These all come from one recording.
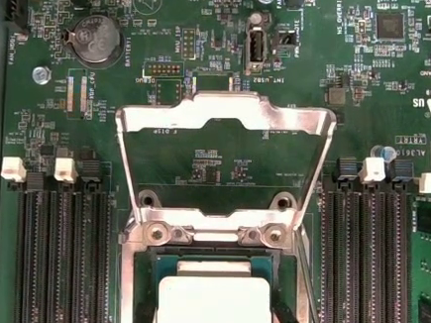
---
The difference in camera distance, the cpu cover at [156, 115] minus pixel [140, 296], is -0.049 m.
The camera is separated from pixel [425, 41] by 0.168 m.
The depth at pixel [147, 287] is 0.158 m.
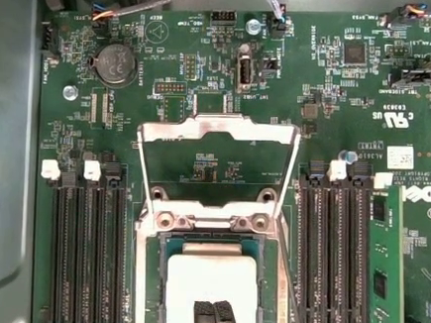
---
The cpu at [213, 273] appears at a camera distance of 0.189 m.
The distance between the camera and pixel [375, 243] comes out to 0.189 m.
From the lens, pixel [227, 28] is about 0.204 m away.
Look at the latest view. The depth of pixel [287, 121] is 0.203 m.
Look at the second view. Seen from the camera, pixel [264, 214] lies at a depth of 0.194 m.
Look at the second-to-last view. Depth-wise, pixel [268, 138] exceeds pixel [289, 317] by 0.024 m.
